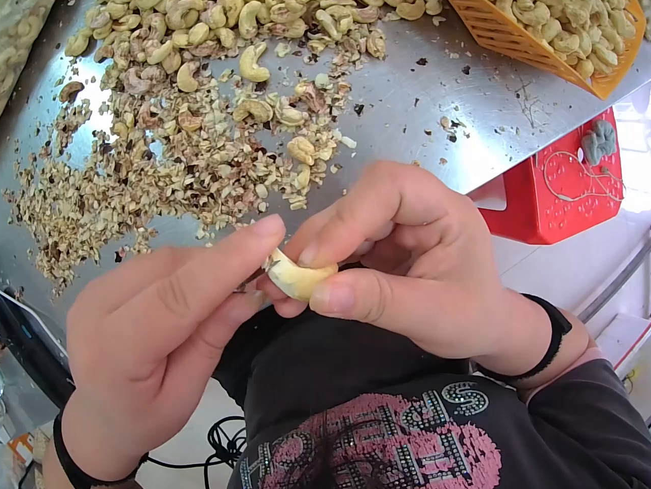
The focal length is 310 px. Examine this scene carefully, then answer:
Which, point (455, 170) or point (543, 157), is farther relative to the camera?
point (543, 157)

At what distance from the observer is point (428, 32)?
175 mm

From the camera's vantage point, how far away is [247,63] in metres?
0.17

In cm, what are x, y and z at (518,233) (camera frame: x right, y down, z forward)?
(34.9, -2.1, 49.0)

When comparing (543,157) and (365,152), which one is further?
(543,157)

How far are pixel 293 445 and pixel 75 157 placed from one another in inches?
11.28

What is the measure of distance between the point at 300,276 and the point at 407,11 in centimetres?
18.7

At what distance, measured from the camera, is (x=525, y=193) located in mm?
437

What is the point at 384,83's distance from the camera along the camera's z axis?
0.19 metres

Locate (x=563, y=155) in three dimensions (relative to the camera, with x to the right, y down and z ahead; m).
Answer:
(0.400, -0.152, 0.399)

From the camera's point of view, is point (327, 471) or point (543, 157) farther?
point (543, 157)

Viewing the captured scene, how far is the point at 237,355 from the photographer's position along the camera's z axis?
39.2cm

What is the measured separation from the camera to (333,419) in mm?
209

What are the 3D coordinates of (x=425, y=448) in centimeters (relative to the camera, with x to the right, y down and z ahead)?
(6.4, 13.0, 16.2)

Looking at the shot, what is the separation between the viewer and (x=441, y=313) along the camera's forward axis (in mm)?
107

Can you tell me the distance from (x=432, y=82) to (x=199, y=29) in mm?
159

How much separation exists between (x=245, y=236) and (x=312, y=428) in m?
0.18

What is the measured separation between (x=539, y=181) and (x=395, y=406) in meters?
0.43

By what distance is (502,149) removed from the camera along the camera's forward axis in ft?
0.65

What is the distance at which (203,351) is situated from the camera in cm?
10.4

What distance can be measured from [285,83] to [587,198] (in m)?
0.56
